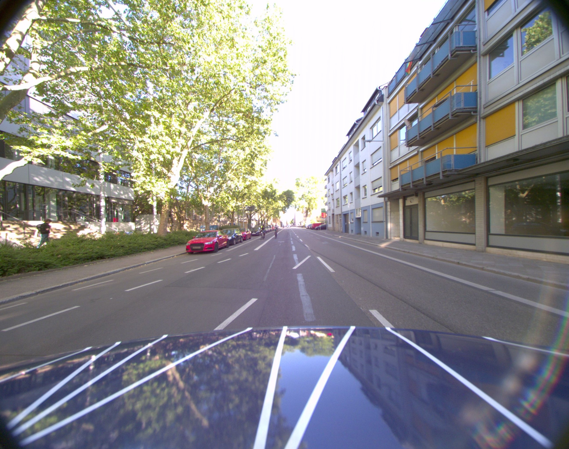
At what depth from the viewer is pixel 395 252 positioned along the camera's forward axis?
11.7 meters

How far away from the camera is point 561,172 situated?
640cm

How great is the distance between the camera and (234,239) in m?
17.5

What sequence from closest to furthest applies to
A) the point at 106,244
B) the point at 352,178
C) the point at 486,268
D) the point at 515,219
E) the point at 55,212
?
the point at 486,268
the point at 106,244
the point at 515,219
the point at 55,212
the point at 352,178

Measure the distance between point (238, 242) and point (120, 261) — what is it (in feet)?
30.9

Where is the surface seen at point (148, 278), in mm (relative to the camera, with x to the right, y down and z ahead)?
(-4861, 1825, 7110)

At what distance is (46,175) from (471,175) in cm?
3099

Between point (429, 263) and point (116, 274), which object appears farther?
point (429, 263)

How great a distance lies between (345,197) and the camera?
31689 mm

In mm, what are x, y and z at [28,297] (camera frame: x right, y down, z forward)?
(-6754, 1854, 5255)

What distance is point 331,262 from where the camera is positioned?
8723 mm

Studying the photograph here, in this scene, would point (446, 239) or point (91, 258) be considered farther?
point (446, 239)

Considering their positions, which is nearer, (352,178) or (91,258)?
(91,258)

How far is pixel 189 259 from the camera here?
10.9 meters

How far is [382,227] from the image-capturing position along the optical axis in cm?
1837

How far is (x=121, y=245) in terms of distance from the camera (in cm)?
1103

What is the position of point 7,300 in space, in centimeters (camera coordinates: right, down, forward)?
(-696, 186, 500)

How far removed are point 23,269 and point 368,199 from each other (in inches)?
924

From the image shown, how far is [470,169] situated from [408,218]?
6.53 m

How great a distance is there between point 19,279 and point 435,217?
19.4 meters

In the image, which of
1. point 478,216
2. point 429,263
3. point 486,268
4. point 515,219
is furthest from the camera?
point 515,219

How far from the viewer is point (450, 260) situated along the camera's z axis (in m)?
8.33

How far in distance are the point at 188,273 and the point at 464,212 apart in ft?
53.0
